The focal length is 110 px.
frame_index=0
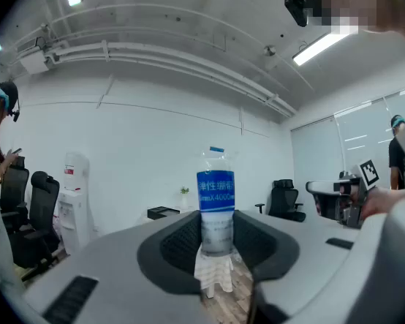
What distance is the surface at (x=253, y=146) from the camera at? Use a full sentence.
Measured from the camera, the surface at (x=253, y=146) is 2.07 metres away.

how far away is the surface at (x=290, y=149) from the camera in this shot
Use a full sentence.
The distance between the camera and the surface at (x=290, y=149) comes out to 2.17 metres.

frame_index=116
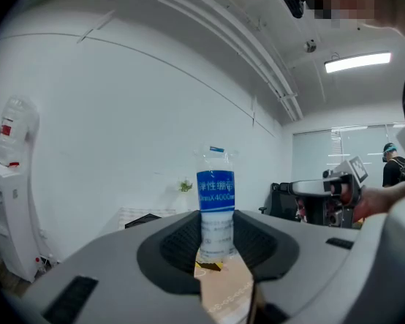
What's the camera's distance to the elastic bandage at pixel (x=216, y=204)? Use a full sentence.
Seen from the camera, the elastic bandage at pixel (x=216, y=204) lies at a depth of 0.10 metres.

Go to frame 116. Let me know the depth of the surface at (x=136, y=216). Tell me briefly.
The depth of the surface at (x=136, y=216) is 0.67 metres.

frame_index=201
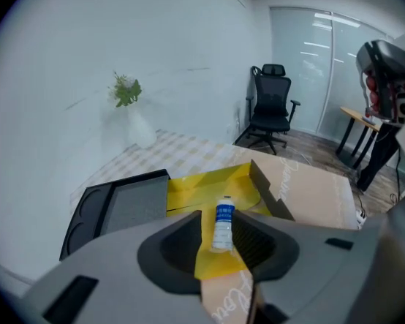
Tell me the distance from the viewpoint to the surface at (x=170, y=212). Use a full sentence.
The photo places the surface at (x=170, y=212) at a depth of 0.24 metres.

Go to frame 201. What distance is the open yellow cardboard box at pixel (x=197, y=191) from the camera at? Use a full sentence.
The open yellow cardboard box at pixel (x=197, y=191) lies at roughly 0.27 metres from the camera.

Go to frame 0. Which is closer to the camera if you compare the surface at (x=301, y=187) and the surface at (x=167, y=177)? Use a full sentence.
Comparing the surface at (x=301, y=187) with the surface at (x=167, y=177), the nearer to the camera is the surface at (x=167, y=177).

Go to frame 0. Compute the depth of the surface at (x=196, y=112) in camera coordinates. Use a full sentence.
From the look of it, the surface at (x=196, y=112) is 1.76 metres from the camera.

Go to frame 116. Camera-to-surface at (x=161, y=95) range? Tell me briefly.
The depth of the surface at (x=161, y=95) is 0.90 metres.

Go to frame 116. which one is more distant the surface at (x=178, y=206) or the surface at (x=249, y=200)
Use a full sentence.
Of the two, the surface at (x=178, y=206) and the surface at (x=249, y=200), the farther is the surface at (x=249, y=200).

